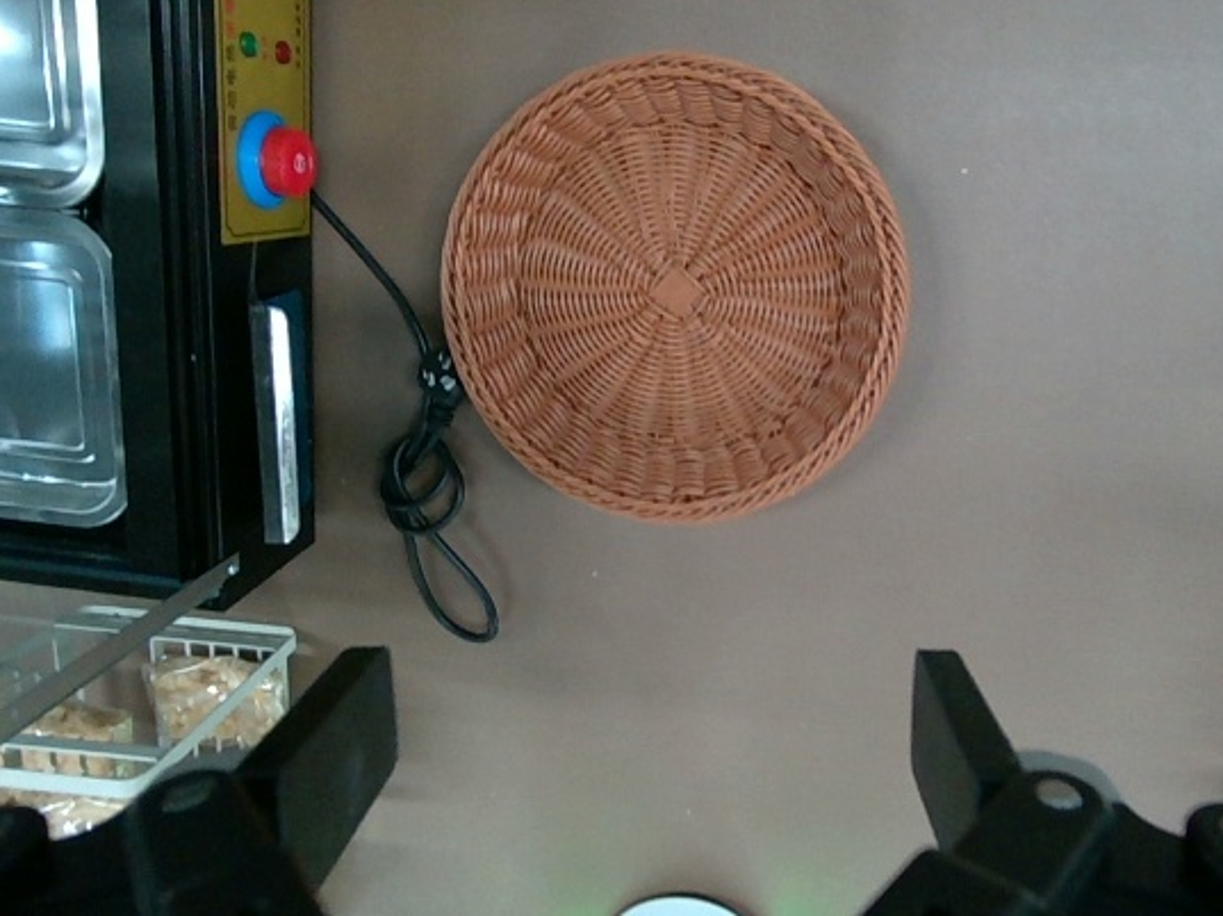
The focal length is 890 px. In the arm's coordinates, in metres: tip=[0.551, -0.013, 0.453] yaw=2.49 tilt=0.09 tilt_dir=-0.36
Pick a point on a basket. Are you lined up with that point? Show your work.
Basket: at (677, 254)
Going straight down, the gripper lands at: (760, 333)
Offset right in the image: about -0.054 m
Offset up in the image: about 0.054 m
Image right, in the arm's axes = (cos(yaw), sin(yaw)) = (cos(2.49), sin(2.49)) = (-0.795, 0.606)
Image up, in the arm's axes = (-sin(yaw), cos(yaw)) = (-0.606, -0.795)
Move = offset right * image right + offset up * image up = -0.054 * (-0.795, 0.606) + 0.054 * (-0.606, -0.795) = (0.010, -0.076) m
Goal = tip + move = (0.551, -0.013) + (0.010, -0.076) = (0.561, -0.089) m
Distance to move = sqrt(0.010^2 + (-0.076)^2) = 0.077 m
Lined up (within 0.02 m)? 0.077 >= 0.02, so no
